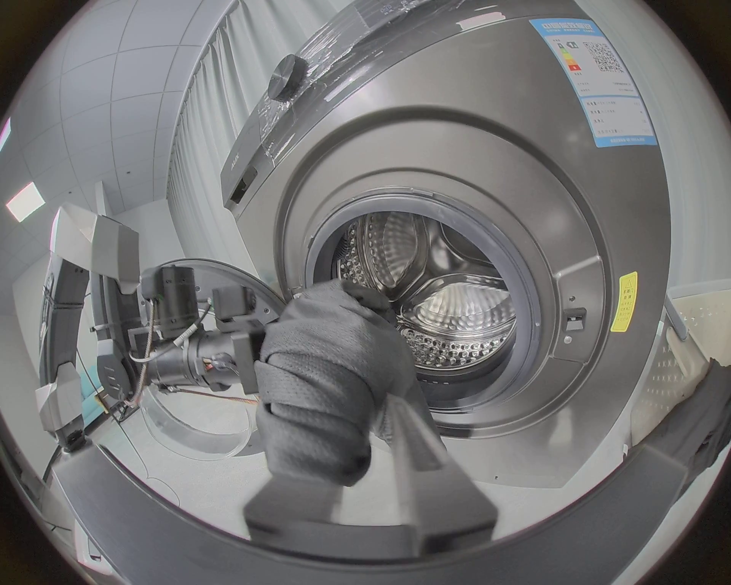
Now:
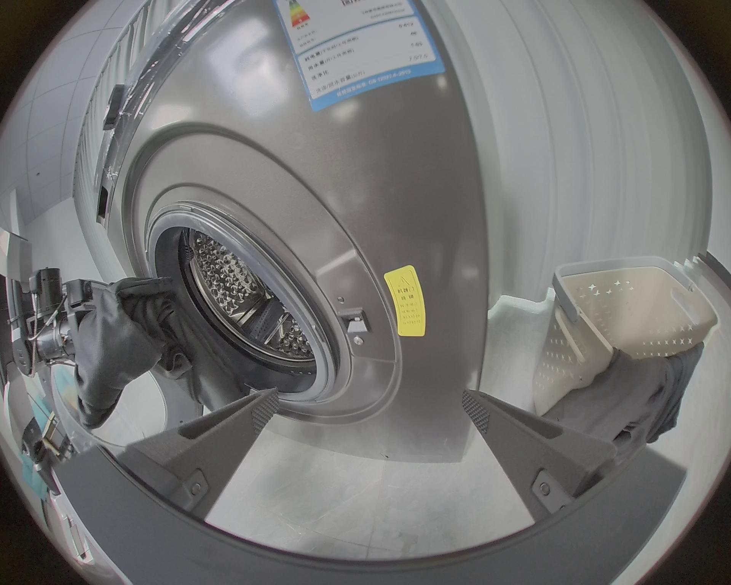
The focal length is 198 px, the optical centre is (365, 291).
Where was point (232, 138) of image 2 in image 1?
[511, 140]
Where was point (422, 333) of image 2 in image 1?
[625, 329]
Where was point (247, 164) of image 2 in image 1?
[524, 167]
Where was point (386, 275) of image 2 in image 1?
[621, 278]
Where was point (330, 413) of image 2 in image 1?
[475, 424]
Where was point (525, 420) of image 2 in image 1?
on the gripper
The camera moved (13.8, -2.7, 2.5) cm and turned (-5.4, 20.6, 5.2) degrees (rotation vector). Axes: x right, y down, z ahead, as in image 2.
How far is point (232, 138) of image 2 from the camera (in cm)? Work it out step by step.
Same point in image 1: (511, 140)
Lens distortion: too large to triangulate
Depth by eye ≈ 9.0 cm
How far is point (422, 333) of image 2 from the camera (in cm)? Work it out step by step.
Same point in image 1: (625, 329)
Lens distortion: too large to triangulate
Depth by eye ≈ 13.8 cm
